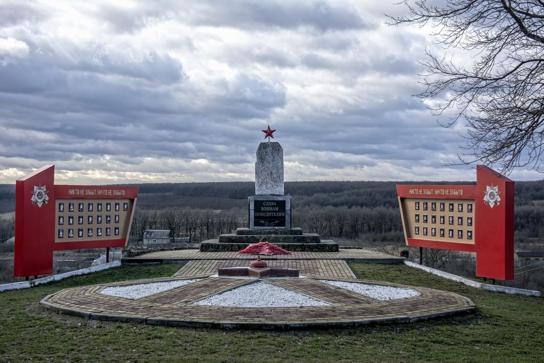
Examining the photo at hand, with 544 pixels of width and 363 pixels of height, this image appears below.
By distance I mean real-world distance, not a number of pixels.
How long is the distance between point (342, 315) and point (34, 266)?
9.30 meters

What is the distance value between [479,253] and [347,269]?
3.77m

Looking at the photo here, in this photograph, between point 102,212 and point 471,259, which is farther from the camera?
point 471,259

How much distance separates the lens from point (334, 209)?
2373 inches

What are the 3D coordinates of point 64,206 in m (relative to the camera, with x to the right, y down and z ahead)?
(-6.15, 0.74, 13.91)

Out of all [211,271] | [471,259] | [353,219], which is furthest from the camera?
[353,219]

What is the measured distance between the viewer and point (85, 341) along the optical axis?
22.1 feet

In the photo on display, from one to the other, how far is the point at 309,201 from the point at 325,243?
5784cm

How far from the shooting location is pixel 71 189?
1398 centimetres

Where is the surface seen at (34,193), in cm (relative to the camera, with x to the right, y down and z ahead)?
(-654, 33, 1293)

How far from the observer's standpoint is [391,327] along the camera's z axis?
24.7 ft

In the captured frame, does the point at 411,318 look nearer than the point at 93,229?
Yes

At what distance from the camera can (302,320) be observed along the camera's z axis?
24.3 feet

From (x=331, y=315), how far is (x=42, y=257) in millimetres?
9155

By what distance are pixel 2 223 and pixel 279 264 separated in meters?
58.6

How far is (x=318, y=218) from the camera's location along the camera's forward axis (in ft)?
184

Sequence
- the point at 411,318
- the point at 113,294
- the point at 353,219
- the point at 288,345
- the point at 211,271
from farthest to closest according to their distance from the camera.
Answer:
the point at 353,219, the point at 211,271, the point at 113,294, the point at 411,318, the point at 288,345

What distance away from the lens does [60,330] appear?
7340 millimetres

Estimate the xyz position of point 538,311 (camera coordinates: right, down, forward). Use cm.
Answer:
(550, 268, 970)

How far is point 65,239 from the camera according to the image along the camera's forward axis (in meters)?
13.9

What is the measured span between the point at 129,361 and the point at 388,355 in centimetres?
340

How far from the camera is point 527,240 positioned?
49281 mm

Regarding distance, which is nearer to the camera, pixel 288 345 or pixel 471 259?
pixel 288 345
